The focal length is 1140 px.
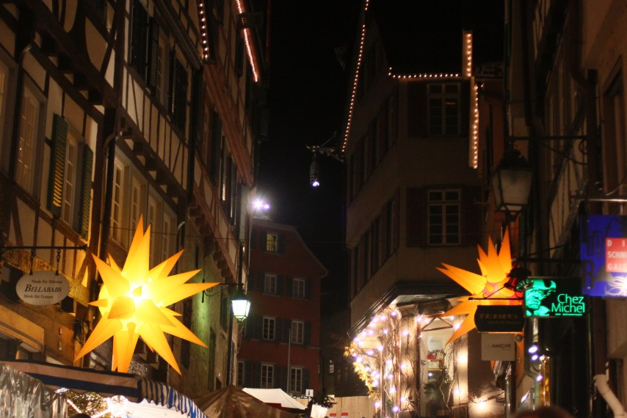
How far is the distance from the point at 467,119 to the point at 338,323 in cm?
3400

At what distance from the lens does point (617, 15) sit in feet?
37.8

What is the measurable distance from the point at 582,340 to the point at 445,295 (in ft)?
54.8

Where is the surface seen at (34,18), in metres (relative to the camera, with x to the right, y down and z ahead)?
(-3.37, -2.30, 13.73)

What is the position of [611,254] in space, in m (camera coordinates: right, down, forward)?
(2.56, 0.39, 9.81)

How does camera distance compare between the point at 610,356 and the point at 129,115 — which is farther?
the point at 129,115

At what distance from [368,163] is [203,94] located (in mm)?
10996

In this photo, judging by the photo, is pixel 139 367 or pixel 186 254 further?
pixel 186 254

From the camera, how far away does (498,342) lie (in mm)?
22180

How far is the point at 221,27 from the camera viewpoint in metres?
28.6

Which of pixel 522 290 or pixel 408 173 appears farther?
pixel 408 173

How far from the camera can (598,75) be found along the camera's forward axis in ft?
42.8

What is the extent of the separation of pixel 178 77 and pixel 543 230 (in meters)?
8.62

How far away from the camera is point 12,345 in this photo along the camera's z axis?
45.4ft

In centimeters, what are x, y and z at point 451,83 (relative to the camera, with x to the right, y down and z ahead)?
(388, -351, 3196)

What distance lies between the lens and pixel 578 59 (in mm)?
13255

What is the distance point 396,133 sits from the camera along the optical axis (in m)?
32.0

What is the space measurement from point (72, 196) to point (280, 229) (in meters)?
44.7

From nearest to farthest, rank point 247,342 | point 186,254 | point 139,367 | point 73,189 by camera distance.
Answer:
1. point 73,189
2. point 139,367
3. point 186,254
4. point 247,342

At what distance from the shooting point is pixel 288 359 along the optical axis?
190ft

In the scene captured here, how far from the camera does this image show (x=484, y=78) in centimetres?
2832

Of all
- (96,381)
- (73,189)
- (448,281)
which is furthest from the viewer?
(448,281)

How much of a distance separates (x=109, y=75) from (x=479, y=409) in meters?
17.8
